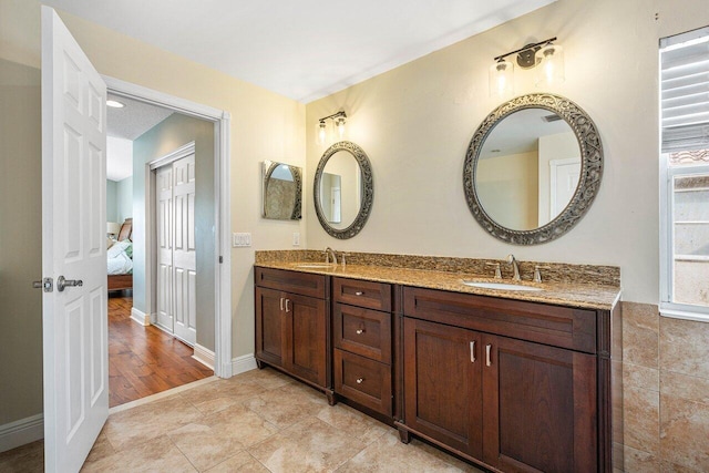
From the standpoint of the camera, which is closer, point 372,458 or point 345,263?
point 372,458

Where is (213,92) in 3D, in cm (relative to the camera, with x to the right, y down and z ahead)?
(-111, -113, 268)

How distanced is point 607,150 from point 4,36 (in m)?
3.15

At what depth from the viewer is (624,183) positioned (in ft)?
5.46

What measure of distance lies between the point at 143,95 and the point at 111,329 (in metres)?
3.10

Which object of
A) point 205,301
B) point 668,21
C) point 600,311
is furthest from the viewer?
point 205,301

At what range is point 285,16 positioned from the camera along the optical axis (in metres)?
2.04

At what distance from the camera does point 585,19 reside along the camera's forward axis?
70.0 inches

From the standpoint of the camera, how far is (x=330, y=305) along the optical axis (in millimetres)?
2268

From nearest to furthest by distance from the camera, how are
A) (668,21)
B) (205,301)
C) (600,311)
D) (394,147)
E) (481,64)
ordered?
(600,311) < (668,21) < (481,64) < (394,147) < (205,301)

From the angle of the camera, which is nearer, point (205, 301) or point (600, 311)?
point (600, 311)

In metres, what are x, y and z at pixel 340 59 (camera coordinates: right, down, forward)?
(-0.10, -1.32, 2.54)

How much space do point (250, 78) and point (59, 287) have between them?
211 cm

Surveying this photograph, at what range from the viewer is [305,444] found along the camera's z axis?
6.06 ft

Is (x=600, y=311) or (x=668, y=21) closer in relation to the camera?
(x=600, y=311)

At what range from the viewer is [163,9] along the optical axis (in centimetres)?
197

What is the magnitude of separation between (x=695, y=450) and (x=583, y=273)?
0.84 metres

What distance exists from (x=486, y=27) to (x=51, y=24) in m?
2.19

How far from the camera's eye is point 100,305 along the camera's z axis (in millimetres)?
2002

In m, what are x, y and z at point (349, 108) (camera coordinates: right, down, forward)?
(-0.04, -1.11, 2.95)

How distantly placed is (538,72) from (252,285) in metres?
2.54

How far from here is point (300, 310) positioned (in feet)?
8.09

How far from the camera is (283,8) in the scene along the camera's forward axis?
6.45 ft
